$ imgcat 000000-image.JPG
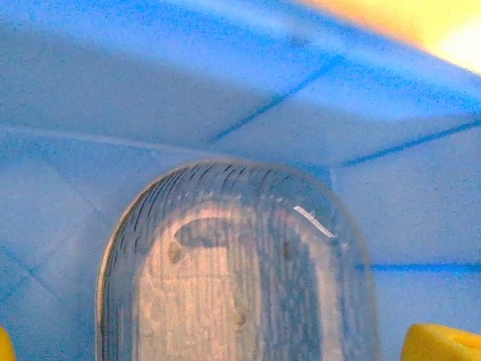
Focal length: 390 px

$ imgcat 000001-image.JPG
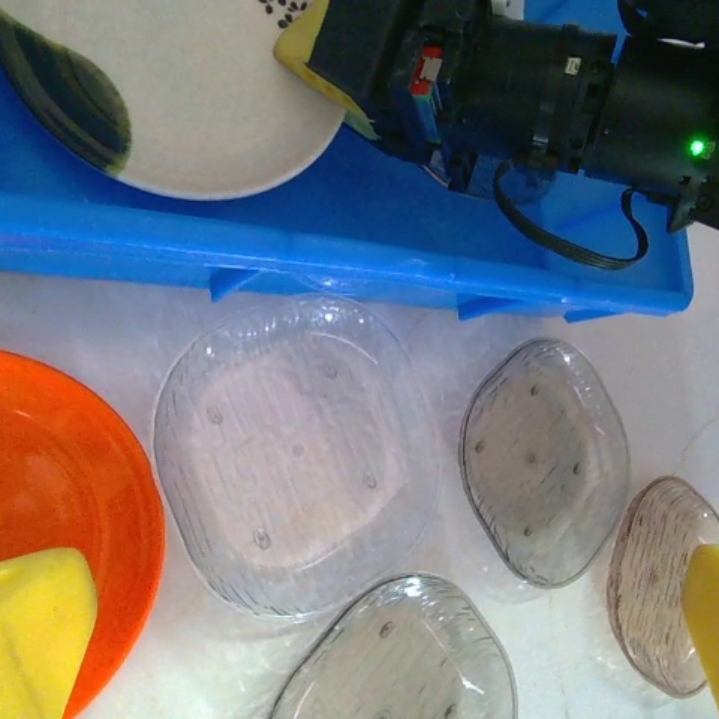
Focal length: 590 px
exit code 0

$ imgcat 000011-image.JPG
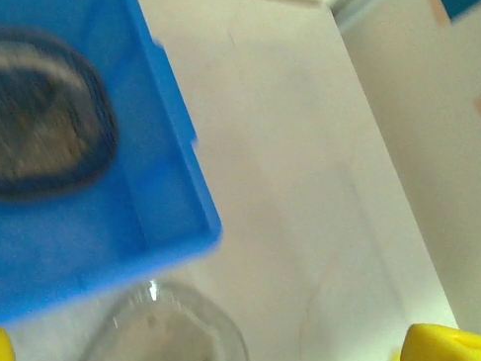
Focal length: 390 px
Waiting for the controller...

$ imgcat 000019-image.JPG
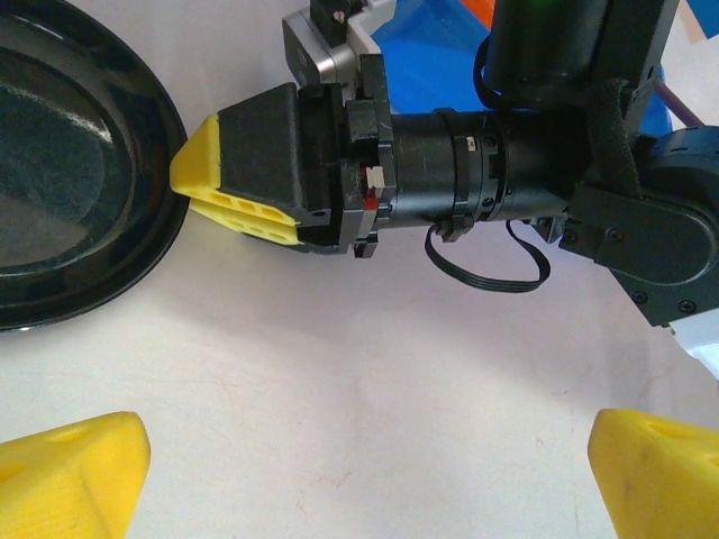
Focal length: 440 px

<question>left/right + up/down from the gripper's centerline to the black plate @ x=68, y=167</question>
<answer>12.7 centimetres to the left and 3.0 centimetres up.</answer>
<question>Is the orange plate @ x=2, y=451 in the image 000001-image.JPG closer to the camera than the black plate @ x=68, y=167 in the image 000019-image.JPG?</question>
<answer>No.</answer>
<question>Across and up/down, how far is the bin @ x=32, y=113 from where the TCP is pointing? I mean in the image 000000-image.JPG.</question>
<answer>6.2 centimetres to the left and 4.1 centimetres up.</answer>
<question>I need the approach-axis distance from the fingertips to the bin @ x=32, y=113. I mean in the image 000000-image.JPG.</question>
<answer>~6.8 centimetres.</answer>
